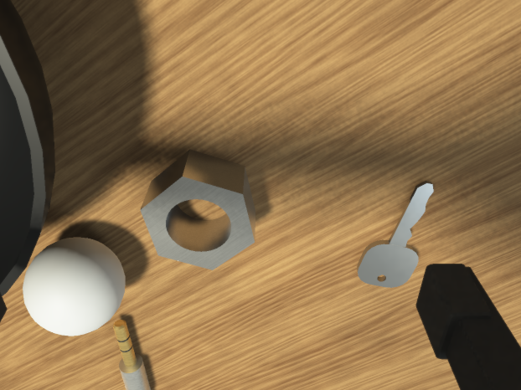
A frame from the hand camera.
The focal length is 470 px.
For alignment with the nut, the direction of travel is left.
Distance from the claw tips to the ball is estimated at 3.1 inches.
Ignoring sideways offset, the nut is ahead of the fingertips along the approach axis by 2.5 inches.
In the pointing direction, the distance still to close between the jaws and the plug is 2.5 inches.
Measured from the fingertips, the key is 4.3 inches away.
